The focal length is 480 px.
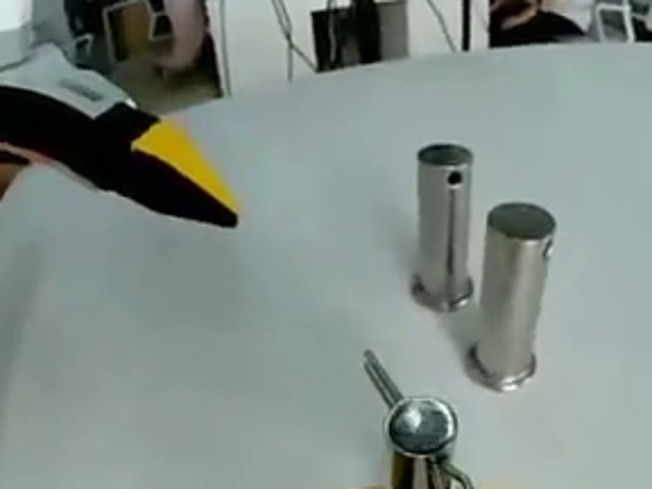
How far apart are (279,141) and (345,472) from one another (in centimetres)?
26.5

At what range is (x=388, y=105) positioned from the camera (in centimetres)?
38.9

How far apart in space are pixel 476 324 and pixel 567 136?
0.20 meters

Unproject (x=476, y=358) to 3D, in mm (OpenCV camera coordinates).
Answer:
(53, 40, 160)

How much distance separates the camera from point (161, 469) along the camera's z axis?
14.8 centimetres

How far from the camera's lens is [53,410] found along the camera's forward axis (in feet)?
0.57

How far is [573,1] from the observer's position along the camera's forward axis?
1.79m

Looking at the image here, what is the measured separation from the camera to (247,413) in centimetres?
16.3

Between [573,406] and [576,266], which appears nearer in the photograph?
[573,406]

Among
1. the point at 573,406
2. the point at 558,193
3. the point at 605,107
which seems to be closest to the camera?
the point at 573,406

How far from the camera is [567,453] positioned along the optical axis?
0.13 metres

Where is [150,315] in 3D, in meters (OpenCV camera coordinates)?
(-0.084, 0.032, 0.216)

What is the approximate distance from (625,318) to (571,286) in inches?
1.13

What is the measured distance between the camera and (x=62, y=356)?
0.20 metres

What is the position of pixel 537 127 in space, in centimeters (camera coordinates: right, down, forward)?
(15.4, -8.9, 32.4)

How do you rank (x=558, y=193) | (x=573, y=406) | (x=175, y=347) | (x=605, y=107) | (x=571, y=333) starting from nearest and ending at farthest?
1. (x=573, y=406)
2. (x=571, y=333)
3. (x=175, y=347)
4. (x=558, y=193)
5. (x=605, y=107)

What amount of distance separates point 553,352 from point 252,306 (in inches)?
5.01

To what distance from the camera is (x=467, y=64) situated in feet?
1.54

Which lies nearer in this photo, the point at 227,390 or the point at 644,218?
the point at 227,390

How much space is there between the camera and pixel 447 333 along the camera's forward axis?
7.05 inches

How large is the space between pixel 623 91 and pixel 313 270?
365mm

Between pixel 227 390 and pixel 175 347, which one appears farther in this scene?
pixel 175 347

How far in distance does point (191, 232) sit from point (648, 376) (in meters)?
0.24
